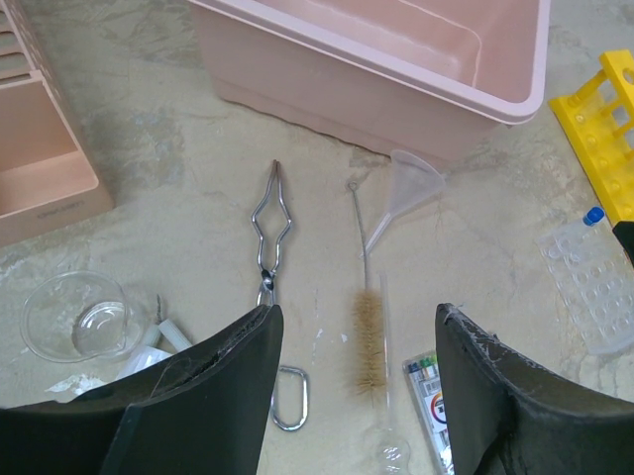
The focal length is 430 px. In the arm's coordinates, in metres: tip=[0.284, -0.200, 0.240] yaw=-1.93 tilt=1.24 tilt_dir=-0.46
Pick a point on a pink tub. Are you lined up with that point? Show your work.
Pink tub: pixel (403, 74)
Going straight down, the gripper lands at: (294, 372)
Offset right in the picture ≈ 0.047 m
Offset up in the picture ≈ 0.188 m
Picture right, in the arm's axes = (cos(yaw), sin(yaw)) = (cos(-1.93), sin(-1.93)) = (-0.352, -0.936)
Picture up, in the arm's axes = (-sin(yaw), cos(yaw)) = (0.936, -0.352)
Move = offset right · picture right + offset up · picture up = 0.047 · (-0.352, -0.936) + 0.188 · (0.936, -0.352) = (0.159, -0.110) m
Target = tip + move = (0.284, -0.200) + (0.159, -0.110) = (0.443, -0.310) m
Length of the move = √(0.159² + (-0.110)²) = 0.193 m
Lined up (within 0.02 m)? 0.193 ≥ 0.02, so no
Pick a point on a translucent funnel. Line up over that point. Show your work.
Translucent funnel: pixel (418, 183)
Going straight down, the gripper lands at: (294, 372)
Offset right in the picture ≈ 0.110 m
Offset up in the picture ≈ 0.189 m
Picture right, in the arm's axes = (cos(yaw), sin(yaw)) = (cos(-1.93), sin(-1.93)) = (-0.352, -0.936)
Picture up, in the arm's axes = (-sin(yaw), cos(yaw)) = (0.936, -0.352)
Move = offset right · picture right + offset up · picture up = 0.110 · (-0.352, -0.936) + 0.189 · (0.936, -0.352) = (0.138, -0.169) m
Target = tip + move = (0.284, -0.200) + (0.138, -0.169) = (0.422, -0.369) m
Length of the move = √(0.138² + (-0.169)²) = 0.218 m
Lined up before the move (within 0.02 m)? 0.218 ≥ 0.02, so no
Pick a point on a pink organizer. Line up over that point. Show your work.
Pink organizer: pixel (28, 187)
Going straight down, the gripper lands at: (294, 372)
Offset right in the picture ≈ -0.222 m
Offset up in the picture ≈ 0.134 m
Picture right, in the arm's axes = (cos(yaw), sin(yaw)) = (cos(-1.93), sin(-1.93)) = (-0.352, -0.936)
Picture up, in the arm's axes = (-sin(yaw), cos(yaw)) = (0.936, -0.352)
Move = offset right · picture right + offset up · picture up = -0.222 · (-0.352, -0.936) + 0.134 · (0.936, -0.352) = (0.204, 0.161) m
Target = tip + move = (0.284, -0.200) + (0.204, 0.161) = (0.488, -0.039) m
Length of the move = √(0.204² + 0.161²) = 0.260 m
Lined up before the move (within 0.02 m)? 0.260 ≥ 0.02, so no
